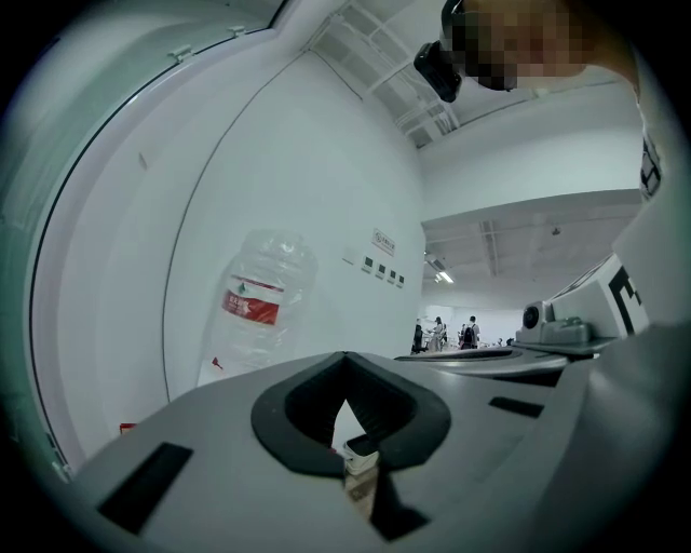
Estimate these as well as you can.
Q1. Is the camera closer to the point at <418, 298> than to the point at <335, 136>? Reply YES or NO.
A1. NO

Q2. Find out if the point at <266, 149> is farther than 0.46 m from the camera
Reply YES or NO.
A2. YES

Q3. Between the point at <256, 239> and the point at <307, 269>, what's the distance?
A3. around 0.165 m

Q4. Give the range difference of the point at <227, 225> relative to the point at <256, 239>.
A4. around 0.097 m

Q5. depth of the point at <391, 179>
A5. around 1.237 m

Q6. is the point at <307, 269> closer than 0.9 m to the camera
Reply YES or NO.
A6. YES

